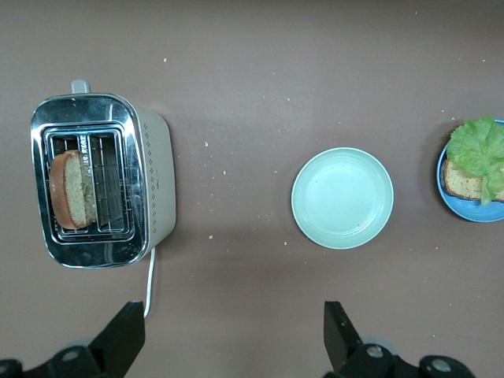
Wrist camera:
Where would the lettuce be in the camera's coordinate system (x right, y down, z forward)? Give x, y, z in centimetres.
(41.0, -8.0, 56.2)

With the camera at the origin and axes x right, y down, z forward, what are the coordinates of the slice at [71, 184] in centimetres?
(-23.6, -1.0, 39.0)

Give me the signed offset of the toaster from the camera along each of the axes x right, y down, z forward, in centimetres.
(-18.1, -7.4, 41.4)

